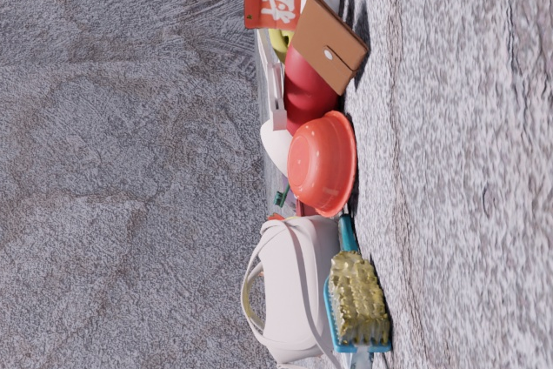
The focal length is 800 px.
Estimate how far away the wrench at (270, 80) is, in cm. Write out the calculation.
Opposite edges: (267, 29), (275, 130)
Actual size across the view: about 13.7 cm
Size in the image = sqrt((275 - 267)^2 + (130 - 29)^2) = 101 px
Distance from the camera = focal length * actual size / size in the image = 800 * 13.7 / 101 = 108.5 cm
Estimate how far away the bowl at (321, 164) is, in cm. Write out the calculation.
Opposite edges: (331, 110), (331, 217)
Actual size across the view: about 12.9 cm
Size in the image = 217 - 110 = 107 px
Distance from the camera = focal length * actual size / size in the image = 800 * 12.9 / 107 = 96.4 cm
